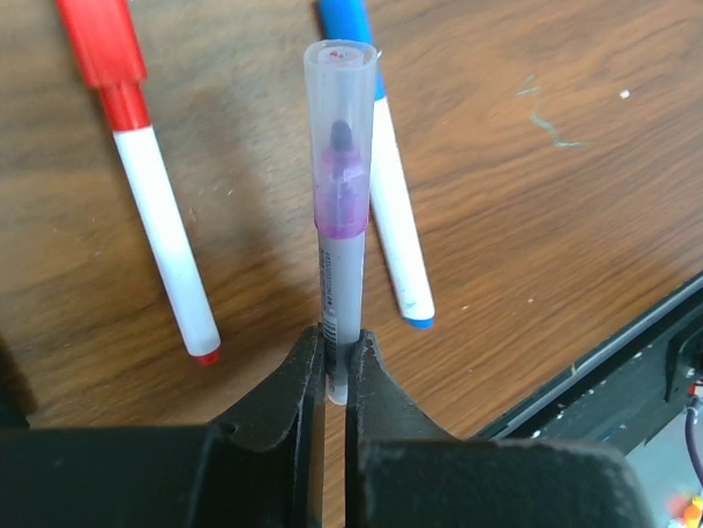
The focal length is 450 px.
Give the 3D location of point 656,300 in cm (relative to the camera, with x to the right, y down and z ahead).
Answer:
(22.2, 2.7, 31.9)

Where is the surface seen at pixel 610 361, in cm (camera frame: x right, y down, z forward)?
(19.2, 7.2, 32.6)

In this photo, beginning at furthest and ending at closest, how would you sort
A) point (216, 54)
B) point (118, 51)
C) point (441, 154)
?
point (441, 154) → point (216, 54) → point (118, 51)

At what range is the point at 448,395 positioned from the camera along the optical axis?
0.733ft

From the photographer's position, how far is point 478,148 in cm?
17.7

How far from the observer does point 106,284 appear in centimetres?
12.4

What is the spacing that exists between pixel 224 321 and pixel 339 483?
106 millimetres

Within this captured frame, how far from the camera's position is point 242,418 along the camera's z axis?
7.9cm

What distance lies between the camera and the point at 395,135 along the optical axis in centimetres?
15.5

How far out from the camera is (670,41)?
218 mm

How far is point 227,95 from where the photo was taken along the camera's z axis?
0.123 metres

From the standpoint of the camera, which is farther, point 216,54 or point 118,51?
point 216,54

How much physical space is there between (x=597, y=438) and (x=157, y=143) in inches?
14.44

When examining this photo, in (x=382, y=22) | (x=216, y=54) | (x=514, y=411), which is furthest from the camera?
(x=514, y=411)

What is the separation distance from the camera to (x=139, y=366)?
0.447 ft

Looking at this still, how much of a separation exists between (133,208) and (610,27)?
0.206 m

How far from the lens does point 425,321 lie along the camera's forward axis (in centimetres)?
18.1

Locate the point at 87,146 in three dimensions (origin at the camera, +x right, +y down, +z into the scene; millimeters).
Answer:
(-64, -29, 110)

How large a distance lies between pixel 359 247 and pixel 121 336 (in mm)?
77

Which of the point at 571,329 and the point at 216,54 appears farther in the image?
the point at 571,329

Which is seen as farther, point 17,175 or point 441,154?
point 441,154

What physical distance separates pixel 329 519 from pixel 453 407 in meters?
0.080

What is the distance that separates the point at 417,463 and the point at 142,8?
0.116 metres
